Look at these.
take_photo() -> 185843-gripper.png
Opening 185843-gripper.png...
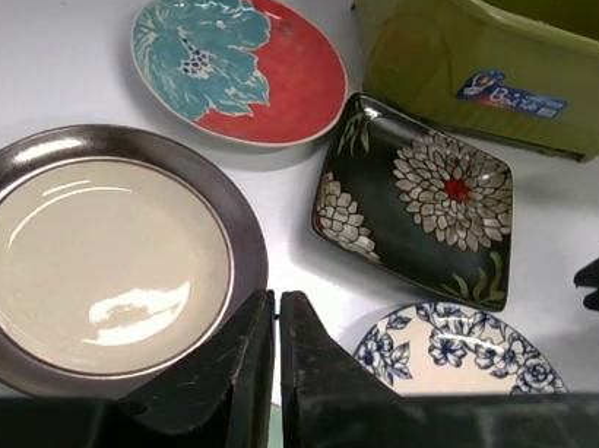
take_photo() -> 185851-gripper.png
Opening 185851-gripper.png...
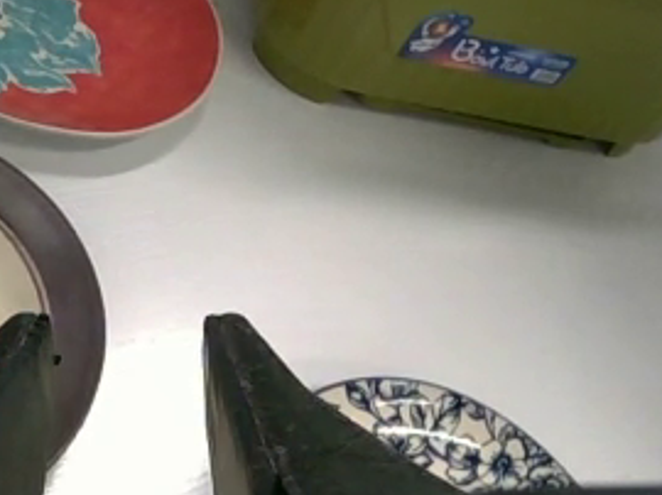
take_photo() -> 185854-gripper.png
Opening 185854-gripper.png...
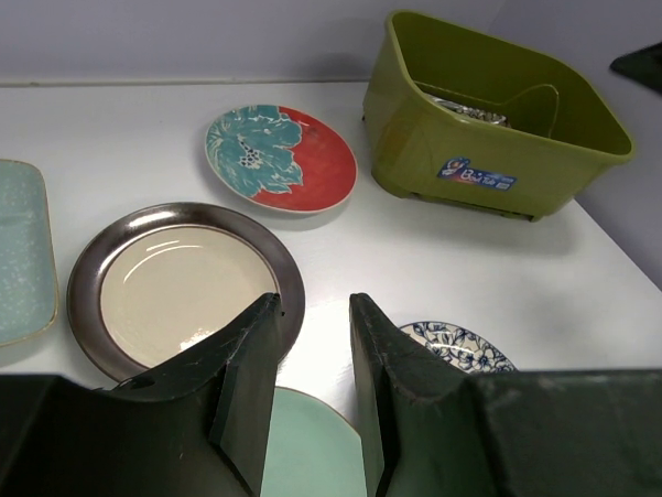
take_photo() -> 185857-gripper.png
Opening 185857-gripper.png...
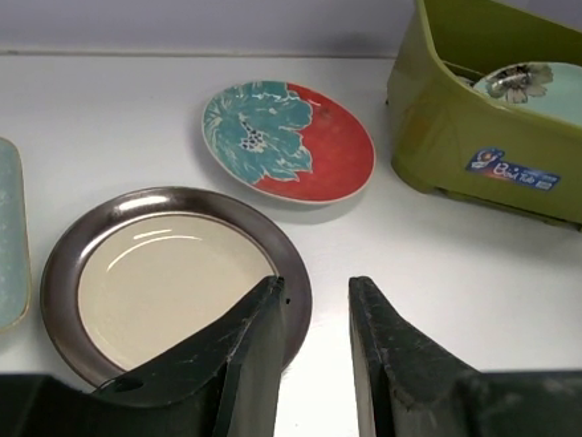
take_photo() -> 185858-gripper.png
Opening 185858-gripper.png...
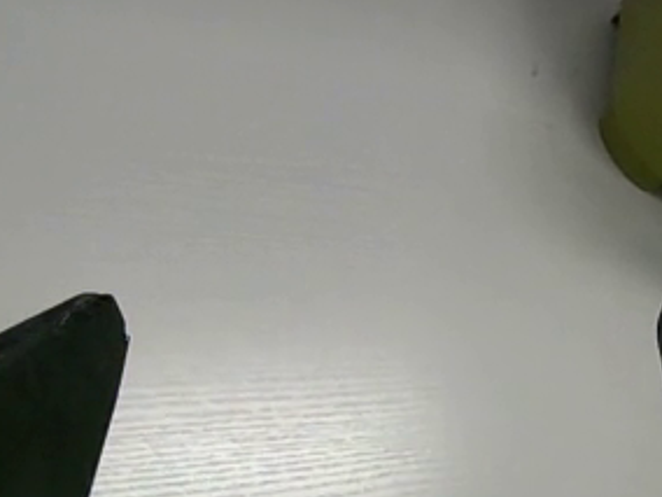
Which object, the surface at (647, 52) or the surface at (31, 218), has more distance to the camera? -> the surface at (647, 52)
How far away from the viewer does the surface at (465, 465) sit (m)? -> 0.470m
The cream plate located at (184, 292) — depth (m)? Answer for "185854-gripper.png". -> 0.441m
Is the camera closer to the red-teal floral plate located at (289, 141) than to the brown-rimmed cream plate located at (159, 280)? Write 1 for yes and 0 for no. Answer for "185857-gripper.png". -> 0
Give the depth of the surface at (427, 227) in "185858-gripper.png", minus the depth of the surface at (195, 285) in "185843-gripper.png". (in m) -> 0.117m
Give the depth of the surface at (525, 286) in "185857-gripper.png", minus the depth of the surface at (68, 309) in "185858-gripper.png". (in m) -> 0.461m
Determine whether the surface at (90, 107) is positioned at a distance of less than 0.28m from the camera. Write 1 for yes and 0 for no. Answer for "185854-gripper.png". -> 0
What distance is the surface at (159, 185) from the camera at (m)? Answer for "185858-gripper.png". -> 0.483m
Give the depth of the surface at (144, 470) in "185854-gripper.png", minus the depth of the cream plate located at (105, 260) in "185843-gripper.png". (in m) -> -0.360m
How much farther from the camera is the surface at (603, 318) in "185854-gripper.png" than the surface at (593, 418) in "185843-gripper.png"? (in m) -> 0.599m
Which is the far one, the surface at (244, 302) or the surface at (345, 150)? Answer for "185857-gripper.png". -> the surface at (345, 150)
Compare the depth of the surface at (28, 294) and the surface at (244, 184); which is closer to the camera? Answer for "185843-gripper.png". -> the surface at (28, 294)
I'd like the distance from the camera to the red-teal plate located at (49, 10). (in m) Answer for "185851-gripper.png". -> 0.583m
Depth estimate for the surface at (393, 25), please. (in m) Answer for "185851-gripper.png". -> 0.592m
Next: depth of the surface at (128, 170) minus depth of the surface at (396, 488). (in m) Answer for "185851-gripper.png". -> 0.465m
